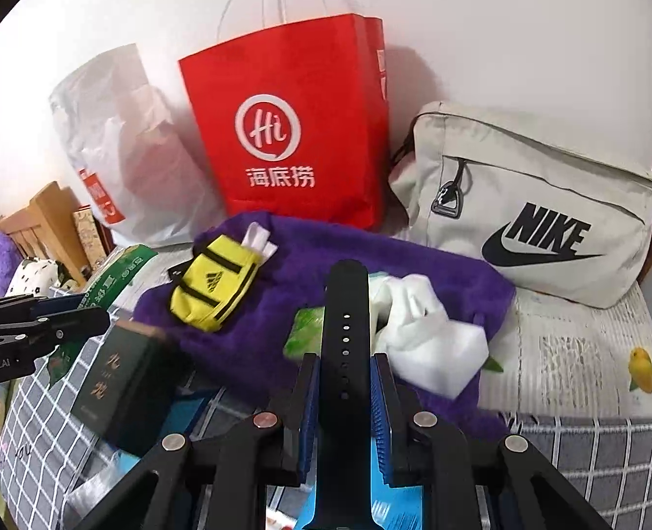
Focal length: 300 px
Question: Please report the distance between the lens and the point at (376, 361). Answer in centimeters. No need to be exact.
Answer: 11 centimeters

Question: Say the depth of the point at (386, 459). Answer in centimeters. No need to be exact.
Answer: 6 centimeters

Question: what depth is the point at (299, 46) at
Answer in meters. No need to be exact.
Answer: 0.24 meters

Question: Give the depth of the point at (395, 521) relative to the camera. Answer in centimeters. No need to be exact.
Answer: 12 centimeters

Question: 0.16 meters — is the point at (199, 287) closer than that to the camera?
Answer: no

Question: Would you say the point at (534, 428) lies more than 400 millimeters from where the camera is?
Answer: no

